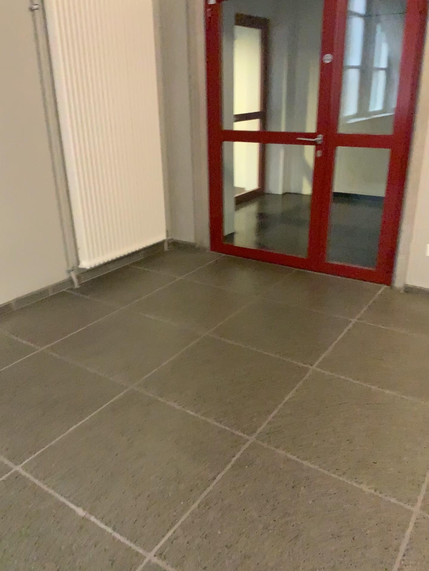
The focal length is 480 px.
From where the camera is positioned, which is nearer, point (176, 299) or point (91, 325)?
point (91, 325)

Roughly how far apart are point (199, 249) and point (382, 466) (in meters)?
2.91

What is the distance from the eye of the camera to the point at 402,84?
10.4ft

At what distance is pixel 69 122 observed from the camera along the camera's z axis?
10.9 feet

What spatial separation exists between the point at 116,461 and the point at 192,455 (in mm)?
315

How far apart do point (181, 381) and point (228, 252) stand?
200 centimetres

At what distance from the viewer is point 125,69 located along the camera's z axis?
362 cm

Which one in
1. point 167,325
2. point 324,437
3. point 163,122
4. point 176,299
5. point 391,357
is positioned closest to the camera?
point 324,437

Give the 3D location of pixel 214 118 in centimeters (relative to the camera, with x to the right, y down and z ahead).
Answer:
(1, -137, 404)

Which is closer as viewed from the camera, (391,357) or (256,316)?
(391,357)

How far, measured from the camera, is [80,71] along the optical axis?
10.9 ft

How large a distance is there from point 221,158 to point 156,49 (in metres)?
1.03

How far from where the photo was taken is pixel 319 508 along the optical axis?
1.74m

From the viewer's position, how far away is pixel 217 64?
3.91 meters

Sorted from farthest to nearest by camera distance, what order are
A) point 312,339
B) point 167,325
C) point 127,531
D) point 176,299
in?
point 176,299 → point 167,325 → point 312,339 → point 127,531

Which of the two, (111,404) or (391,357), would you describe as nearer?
(111,404)

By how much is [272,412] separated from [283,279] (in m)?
1.73

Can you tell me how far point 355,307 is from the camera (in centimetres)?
330

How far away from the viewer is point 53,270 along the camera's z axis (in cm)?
361

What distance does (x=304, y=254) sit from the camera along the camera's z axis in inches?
165

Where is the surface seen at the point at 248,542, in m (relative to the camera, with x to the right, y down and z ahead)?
(0.12, 0.90, 1.62)

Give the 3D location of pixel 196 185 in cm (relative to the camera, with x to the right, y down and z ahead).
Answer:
(-16, -87, 438)

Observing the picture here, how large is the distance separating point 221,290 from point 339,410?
5.21 ft
